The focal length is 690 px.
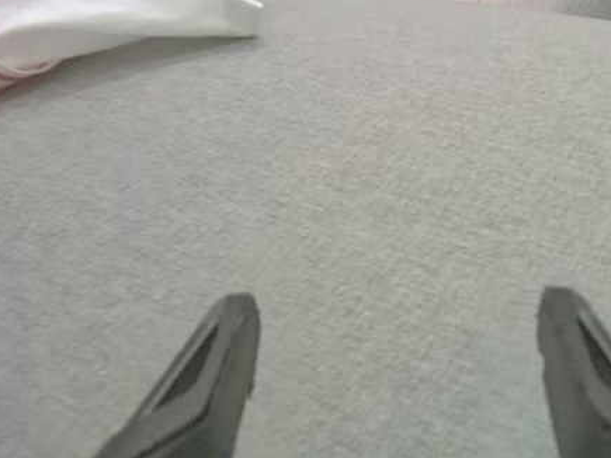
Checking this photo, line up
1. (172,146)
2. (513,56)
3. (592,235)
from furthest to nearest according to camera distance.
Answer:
1. (513,56)
2. (172,146)
3. (592,235)

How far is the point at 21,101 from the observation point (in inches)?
12.02

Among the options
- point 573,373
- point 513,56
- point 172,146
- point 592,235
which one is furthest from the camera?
point 513,56

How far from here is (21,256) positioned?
0.216 m

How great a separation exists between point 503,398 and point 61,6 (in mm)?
256

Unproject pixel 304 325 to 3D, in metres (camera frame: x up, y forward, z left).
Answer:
(-0.024, 0.171, 0.000)

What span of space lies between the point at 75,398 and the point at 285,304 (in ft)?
0.177

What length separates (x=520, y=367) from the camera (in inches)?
5.88

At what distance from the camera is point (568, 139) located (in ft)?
0.724

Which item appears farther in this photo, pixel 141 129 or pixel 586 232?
pixel 141 129

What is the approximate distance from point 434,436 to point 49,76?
0.256m

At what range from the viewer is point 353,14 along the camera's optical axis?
1.175 ft

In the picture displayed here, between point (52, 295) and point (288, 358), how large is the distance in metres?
0.075

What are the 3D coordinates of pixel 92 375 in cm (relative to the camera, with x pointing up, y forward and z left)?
(-3.6, 17.3, 5.1)

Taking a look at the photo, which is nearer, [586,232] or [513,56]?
[586,232]

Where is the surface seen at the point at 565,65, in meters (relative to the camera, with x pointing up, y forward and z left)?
(0.067, 0.273, -0.105)

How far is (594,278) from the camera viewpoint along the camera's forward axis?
0.167 metres

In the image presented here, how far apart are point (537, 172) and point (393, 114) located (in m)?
0.064

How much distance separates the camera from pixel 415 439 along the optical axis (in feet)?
0.460

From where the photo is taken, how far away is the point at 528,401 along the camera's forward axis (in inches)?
5.58

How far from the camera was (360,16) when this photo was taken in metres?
0.353

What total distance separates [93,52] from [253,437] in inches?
9.06

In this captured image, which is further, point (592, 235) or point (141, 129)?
point (141, 129)
